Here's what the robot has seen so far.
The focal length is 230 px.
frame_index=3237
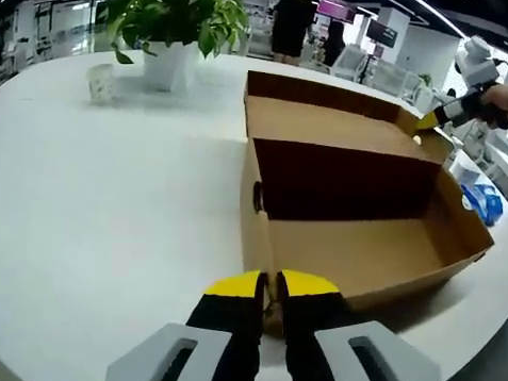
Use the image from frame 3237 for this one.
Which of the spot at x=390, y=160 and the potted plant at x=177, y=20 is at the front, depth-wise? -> The spot at x=390, y=160
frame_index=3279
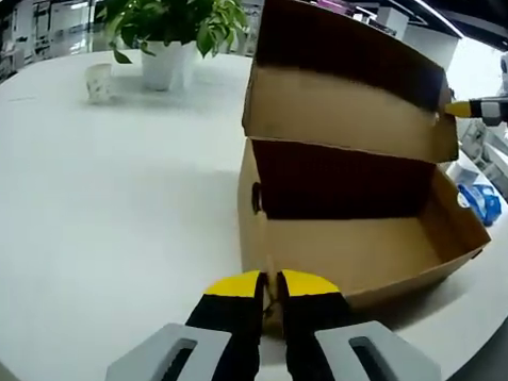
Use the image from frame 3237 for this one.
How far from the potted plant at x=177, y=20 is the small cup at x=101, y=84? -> 8.5 inches
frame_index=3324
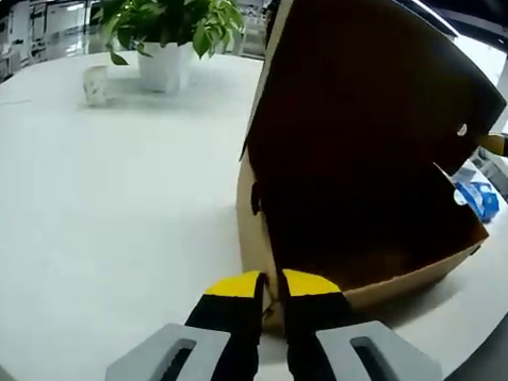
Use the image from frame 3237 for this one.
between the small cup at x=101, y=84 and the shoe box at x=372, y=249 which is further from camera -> The small cup
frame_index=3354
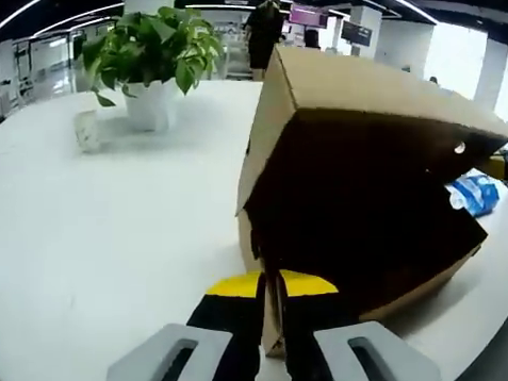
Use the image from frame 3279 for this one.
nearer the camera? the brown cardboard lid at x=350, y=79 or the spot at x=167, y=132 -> The brown cardboard lid at x=350, y=79
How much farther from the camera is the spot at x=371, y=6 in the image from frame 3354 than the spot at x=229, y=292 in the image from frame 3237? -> 151.7 inches
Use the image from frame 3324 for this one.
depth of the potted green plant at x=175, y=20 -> 13.0 inches
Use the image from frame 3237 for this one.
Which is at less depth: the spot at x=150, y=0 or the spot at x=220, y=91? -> The spot at x=150, y=0
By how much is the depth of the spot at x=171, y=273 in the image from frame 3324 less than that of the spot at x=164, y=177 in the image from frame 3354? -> 7.0 inches
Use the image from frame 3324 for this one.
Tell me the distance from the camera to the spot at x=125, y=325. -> 5.7 inches
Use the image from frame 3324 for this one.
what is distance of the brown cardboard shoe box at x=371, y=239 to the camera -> 9.8 inches
